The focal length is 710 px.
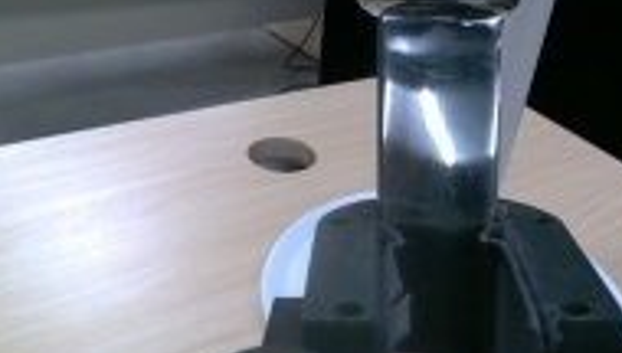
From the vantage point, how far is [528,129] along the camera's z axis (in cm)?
58.3

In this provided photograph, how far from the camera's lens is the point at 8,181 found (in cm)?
45.0

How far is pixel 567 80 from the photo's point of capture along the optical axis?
39.52 inches

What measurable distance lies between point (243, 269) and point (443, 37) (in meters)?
0.312

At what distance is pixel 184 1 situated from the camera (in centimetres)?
164.9

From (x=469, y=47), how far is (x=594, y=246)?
0.388 m

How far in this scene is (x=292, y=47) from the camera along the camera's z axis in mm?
2239

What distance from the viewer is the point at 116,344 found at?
1.128 feet

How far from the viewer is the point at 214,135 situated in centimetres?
52.3

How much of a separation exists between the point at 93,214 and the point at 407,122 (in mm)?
356

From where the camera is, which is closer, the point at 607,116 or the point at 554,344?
the point at 554,344

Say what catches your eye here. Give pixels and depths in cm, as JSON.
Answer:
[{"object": "big ladle", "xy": [437, 132], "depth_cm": 10.2}]

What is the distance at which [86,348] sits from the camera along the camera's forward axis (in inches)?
13.43

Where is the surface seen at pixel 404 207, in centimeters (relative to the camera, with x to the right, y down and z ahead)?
(1.4, 0.5, 10.3)

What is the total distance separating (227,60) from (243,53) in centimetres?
7.8

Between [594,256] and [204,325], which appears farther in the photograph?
[594,256]

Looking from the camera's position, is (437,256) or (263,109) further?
(263,109)

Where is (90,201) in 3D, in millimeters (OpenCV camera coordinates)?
(-133, 15, 441)
